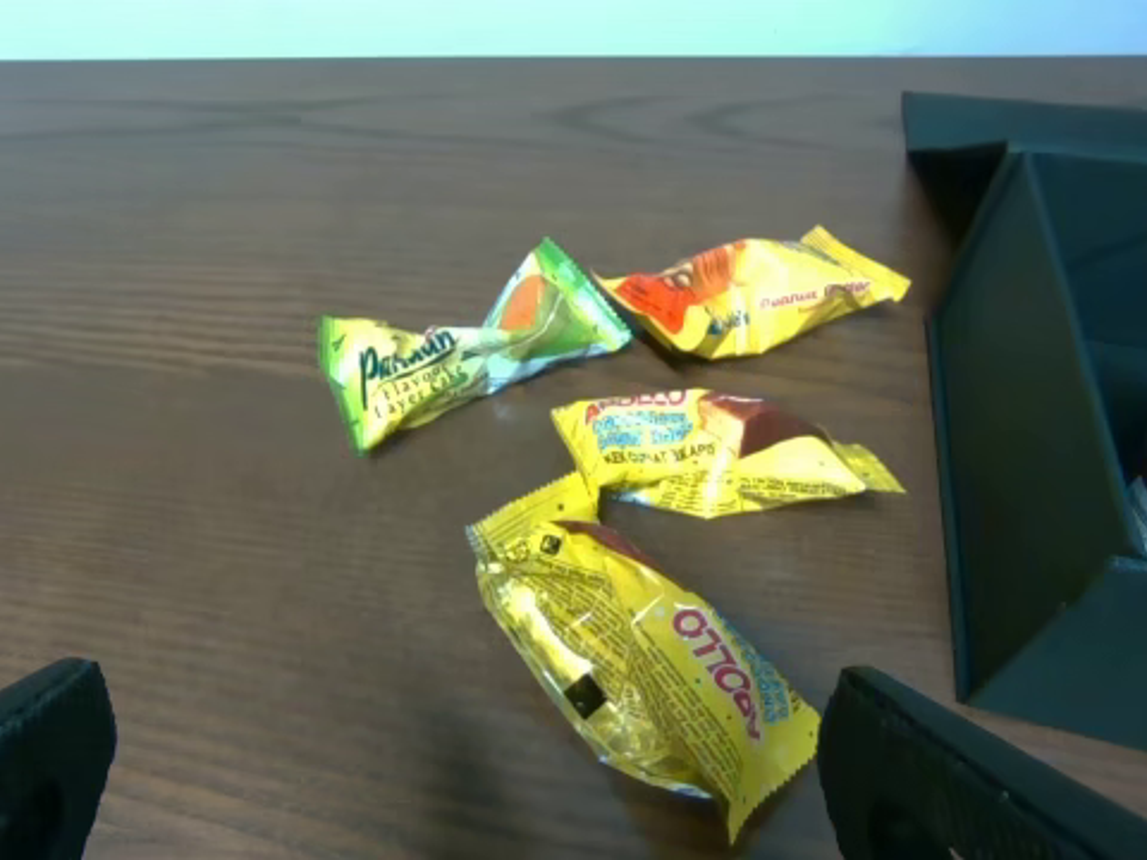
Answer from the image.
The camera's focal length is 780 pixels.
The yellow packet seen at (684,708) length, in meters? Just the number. 0.105
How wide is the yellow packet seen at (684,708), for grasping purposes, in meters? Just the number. 0.049
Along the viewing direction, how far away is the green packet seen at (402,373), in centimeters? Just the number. 29.3
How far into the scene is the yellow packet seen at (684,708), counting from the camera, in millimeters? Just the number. 199
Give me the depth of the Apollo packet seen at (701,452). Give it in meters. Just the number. 0.265
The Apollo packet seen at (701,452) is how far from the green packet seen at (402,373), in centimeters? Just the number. 11.2
